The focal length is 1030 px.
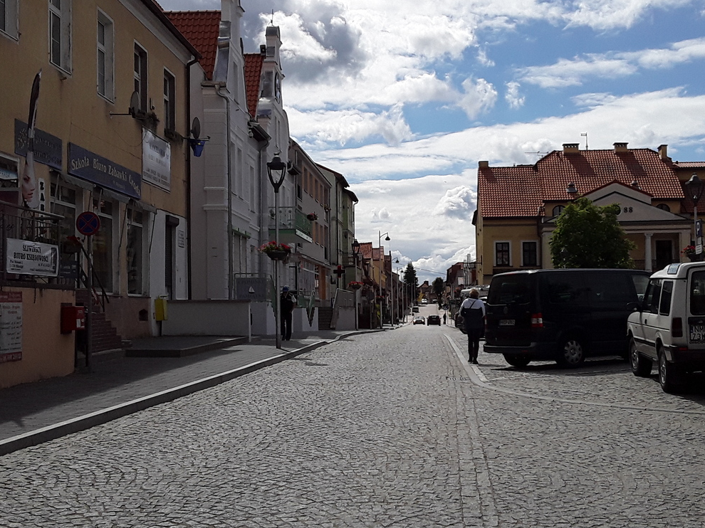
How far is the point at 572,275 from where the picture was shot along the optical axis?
800 inches

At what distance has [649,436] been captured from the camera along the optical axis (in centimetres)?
1039

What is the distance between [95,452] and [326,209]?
218 feet

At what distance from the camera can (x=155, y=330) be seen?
2854 cm

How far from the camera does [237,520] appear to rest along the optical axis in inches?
262

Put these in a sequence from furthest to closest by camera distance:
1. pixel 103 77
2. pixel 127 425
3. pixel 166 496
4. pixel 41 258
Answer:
pixel 103 77 > pixel 41 258 > pixel 127 425 > pixel 166 496

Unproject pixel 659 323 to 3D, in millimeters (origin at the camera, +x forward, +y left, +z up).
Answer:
(14809, -4451, -862)

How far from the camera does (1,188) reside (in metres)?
18.2

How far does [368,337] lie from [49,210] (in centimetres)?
2360

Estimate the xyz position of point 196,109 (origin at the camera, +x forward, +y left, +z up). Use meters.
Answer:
(35.88, 5.42, 5.38)

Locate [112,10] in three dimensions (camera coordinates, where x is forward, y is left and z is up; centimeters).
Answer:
(2490, 578, 612)

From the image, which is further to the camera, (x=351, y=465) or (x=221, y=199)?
(x=221, y=199)

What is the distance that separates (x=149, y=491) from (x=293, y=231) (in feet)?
121

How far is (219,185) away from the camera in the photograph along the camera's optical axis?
35.7m

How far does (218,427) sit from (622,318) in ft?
37.2

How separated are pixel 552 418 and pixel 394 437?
2482 mm

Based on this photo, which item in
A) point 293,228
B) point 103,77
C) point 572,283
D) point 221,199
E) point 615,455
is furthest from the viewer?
point 293,228

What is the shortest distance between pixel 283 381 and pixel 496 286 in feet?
17.9

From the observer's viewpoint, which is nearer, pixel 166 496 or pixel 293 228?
pixel 166 496

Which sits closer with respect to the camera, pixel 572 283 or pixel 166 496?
pixel 166 496

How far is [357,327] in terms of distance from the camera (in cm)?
6862

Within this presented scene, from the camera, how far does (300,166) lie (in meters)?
60.8

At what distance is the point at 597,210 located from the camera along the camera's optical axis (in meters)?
71.0
